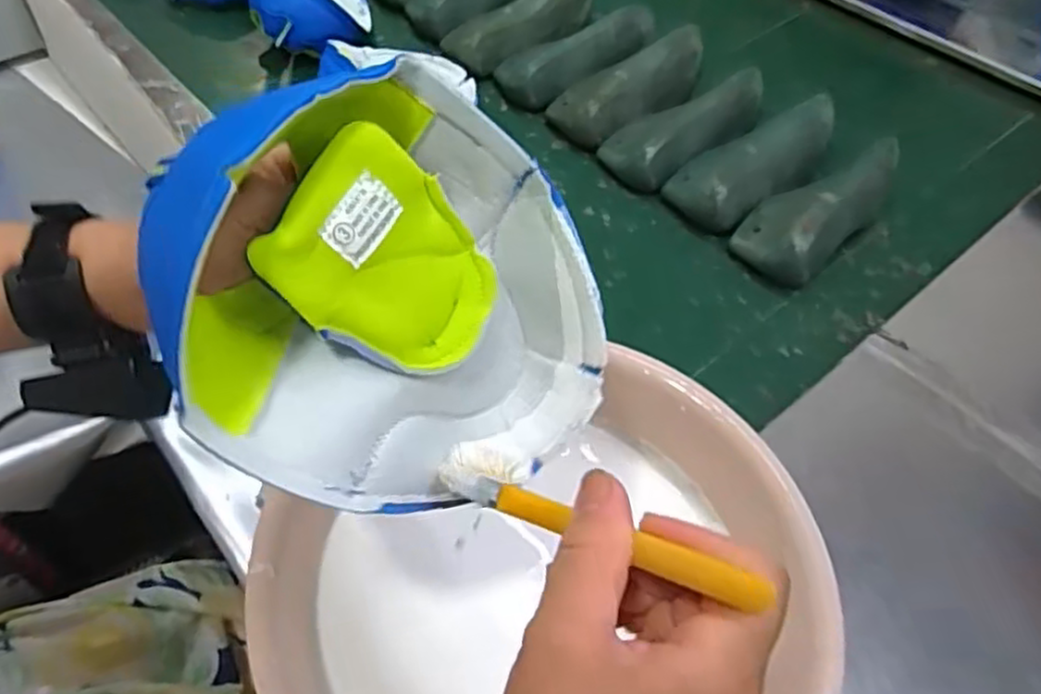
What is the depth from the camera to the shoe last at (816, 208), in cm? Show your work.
Opposite edges: (754, 271), (895, 138)
True size parallel to the image plane: about 19.2 cm
Apparent size = sqrt((895 - 754)^2 + (271 - 138)^2) = 194 px
Focal length: about 730 px
Depth = focal length * true size / apparent size = 730 * 19.2 / 194 = 72.2 cm
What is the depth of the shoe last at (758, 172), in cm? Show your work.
Opposite edges: (680, 215), (835, 110)
True size parallel to the image plane: about 20.1 cm
Apparent size = sqrt((835 - 680)^2 + (215 - 110)^2) = 187 px
Depth = focal length * true size / apparent size = 730 * 20.1 / 187 = 78.5 cm
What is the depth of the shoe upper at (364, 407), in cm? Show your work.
Opposite edges: (140, 284), (595, 284)
True size parallel to the image plane: about 20.3 cm
Apparent size = 595 - 140 = 455 px
Depth = focal length * true size / apparent size = 730 * 20.3 / 455 = 32.6 cm
